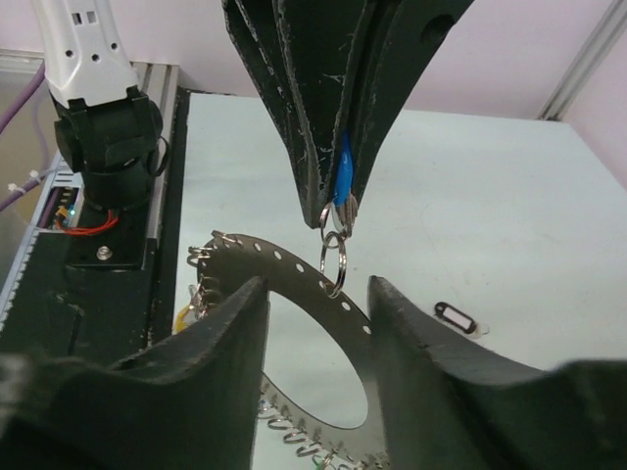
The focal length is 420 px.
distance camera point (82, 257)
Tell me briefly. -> 0.424 metres or so.
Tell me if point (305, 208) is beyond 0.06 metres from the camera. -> Yep
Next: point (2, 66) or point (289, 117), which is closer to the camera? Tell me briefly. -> Point (289, 117), it seems.
